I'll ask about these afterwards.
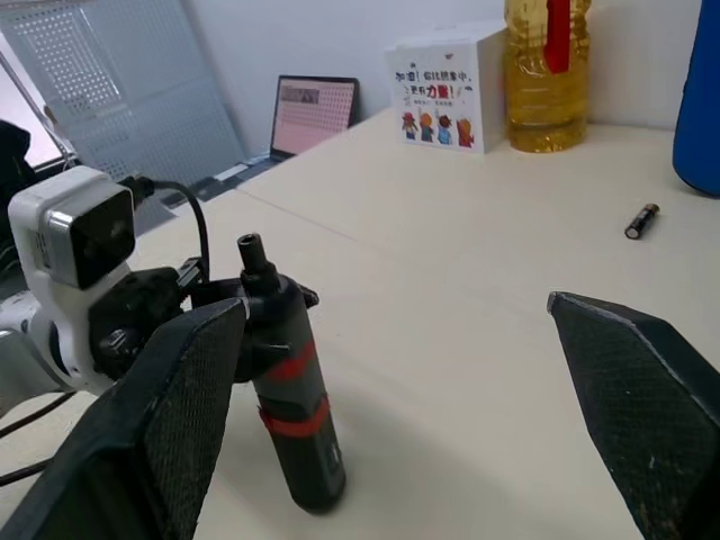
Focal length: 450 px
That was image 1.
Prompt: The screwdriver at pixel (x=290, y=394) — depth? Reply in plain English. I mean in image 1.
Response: Estimated at 22cm.

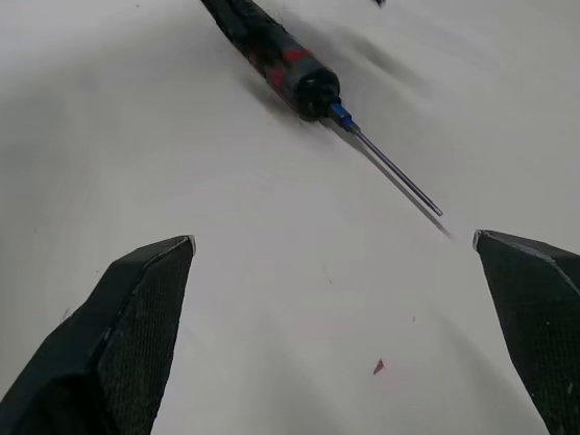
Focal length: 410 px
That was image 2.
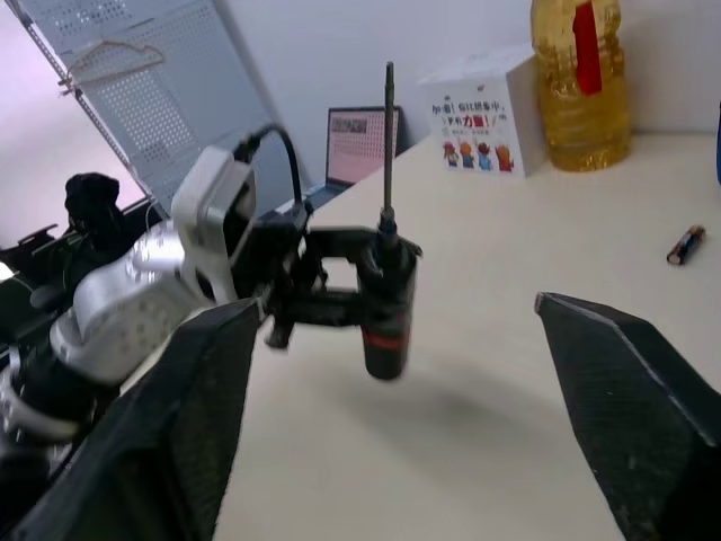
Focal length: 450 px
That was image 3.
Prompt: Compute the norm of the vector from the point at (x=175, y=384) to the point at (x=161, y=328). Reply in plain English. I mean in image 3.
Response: I'd say 26cm.

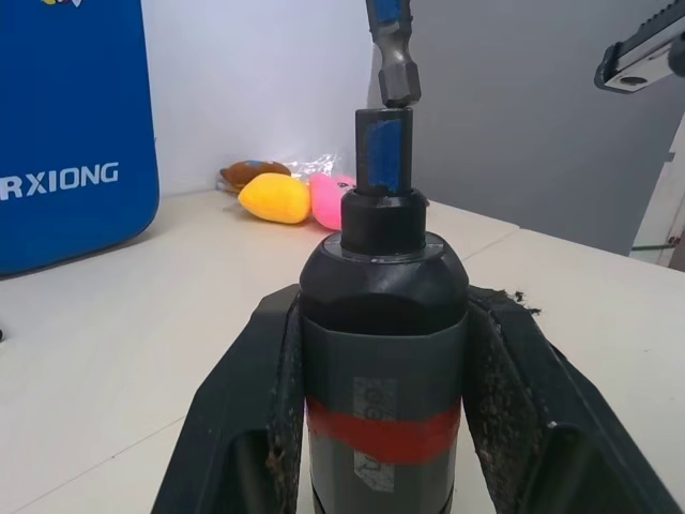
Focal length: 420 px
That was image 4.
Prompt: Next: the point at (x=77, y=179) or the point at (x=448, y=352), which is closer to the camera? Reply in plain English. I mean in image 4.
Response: The point at (x=448, y=352), I think.

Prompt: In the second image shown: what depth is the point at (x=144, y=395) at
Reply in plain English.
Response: I'd estimate 7cm.

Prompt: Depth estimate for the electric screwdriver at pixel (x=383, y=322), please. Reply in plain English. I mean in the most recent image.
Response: About 7cm from the camera.

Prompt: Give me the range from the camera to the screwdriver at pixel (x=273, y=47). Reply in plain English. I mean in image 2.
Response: That's 27cm.

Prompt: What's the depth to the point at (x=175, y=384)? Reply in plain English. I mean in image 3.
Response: The point at (x=175, y=384) sits about 6cm away.

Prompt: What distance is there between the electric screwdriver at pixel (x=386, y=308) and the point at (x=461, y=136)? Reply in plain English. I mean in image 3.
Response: I get 49cm.

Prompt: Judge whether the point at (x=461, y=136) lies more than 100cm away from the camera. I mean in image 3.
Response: no

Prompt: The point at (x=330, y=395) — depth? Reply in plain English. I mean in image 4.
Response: The point at (x=330, y=395) sits about 8cm away.

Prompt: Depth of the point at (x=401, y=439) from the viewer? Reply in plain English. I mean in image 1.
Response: 29cm from the camera.

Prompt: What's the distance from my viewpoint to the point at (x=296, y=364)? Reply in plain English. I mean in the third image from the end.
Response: Approximately 18cm.

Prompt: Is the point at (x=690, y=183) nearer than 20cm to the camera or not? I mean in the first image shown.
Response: no

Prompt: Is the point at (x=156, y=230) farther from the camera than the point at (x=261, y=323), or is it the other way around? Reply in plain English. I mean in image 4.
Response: I'd go with the point at (x=156, y=230).

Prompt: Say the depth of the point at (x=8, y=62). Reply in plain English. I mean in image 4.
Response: Its depth is about 31cm.

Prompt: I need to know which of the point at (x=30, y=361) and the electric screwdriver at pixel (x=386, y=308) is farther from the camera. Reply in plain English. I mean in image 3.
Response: The point at (x=30, y=361) is deeper.

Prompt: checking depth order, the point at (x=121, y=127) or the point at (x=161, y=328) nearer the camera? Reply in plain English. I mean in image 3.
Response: The nearer one is the point at (x=161, y=328).

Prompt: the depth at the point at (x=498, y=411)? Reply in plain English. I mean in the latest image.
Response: It's 7cm away.

